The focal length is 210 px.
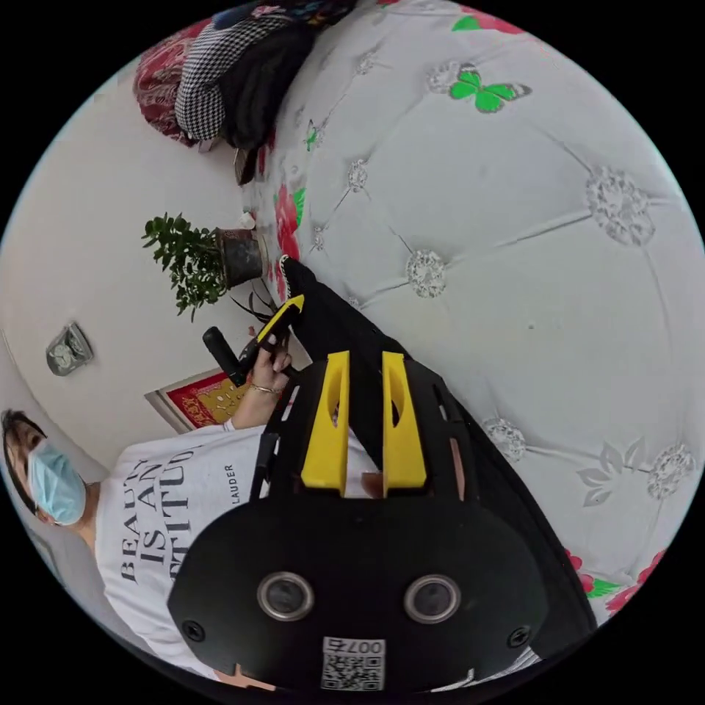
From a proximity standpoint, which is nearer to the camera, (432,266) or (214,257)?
(432,266)

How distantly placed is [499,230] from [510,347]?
0.09 m

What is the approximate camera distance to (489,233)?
0.12 metres

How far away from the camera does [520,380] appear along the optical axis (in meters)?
0.13

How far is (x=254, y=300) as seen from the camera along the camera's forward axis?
150.2 cm

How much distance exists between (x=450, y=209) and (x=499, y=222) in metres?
0.05

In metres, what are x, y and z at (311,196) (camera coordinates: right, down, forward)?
(-0.086, -0.335, 0.341)

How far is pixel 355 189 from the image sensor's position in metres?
0.22

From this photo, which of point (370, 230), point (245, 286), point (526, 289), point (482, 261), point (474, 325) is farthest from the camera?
point (245, 286)

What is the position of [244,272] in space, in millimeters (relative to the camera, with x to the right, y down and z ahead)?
(-585, -467, 957)

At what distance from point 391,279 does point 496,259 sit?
0.12 metres

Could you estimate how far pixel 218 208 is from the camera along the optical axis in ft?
3.79

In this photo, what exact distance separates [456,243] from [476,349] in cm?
9.2

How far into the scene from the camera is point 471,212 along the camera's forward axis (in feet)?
0.40

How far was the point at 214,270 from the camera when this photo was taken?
0.88 m

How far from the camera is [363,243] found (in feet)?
0.84

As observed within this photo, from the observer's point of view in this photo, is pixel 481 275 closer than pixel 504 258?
No

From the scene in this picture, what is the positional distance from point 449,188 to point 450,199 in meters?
0.01

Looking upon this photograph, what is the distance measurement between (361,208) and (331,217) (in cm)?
9.7

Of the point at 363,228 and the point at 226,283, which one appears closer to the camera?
the point at 363,228

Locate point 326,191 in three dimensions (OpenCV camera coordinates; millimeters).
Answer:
(-48, -294, 288)

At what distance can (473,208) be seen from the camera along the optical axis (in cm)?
11.8

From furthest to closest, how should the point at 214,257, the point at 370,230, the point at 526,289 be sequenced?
the point at 214,257
the point at 370,230
the point at 526,289
